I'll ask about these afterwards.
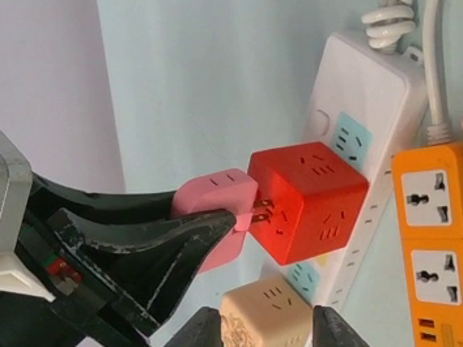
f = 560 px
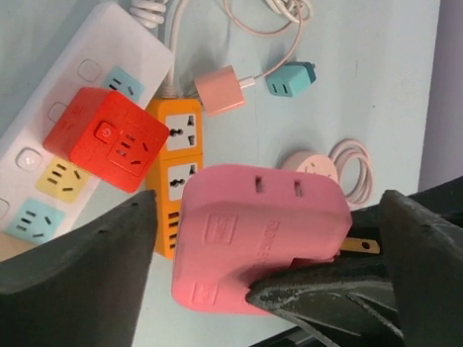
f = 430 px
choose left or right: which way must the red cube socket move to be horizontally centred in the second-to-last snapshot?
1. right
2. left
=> 2. left
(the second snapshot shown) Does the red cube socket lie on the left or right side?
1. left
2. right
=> 1. left
